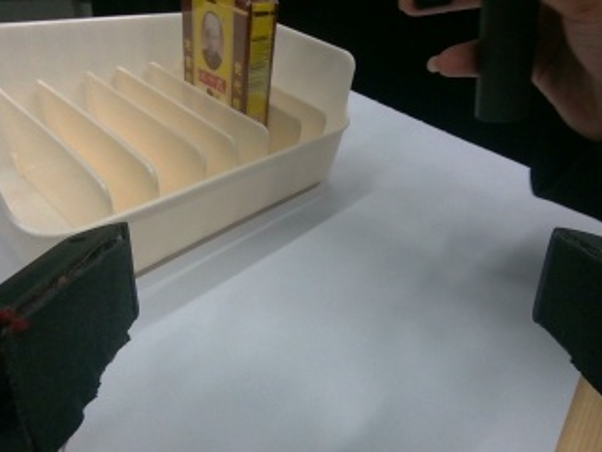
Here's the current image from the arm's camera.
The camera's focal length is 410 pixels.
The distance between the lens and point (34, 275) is 63 millimeters.
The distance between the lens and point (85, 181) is 191 millimeters.
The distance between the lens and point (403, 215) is 306 millimeters.
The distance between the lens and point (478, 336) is 227 millimeters.
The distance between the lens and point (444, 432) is 181 millimeters.
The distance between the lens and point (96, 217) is 201 millimeters.
